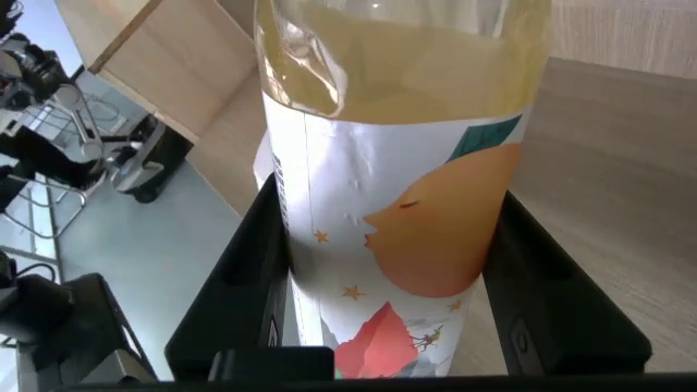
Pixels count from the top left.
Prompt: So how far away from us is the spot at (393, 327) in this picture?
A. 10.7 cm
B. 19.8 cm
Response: A.

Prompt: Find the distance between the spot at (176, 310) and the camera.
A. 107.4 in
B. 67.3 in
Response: B.

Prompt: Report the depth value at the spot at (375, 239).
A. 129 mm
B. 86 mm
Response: B.

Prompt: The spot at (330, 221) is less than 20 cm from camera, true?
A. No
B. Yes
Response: B.

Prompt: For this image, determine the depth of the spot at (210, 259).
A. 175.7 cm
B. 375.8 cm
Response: A.

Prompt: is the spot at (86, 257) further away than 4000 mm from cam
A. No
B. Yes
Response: A.

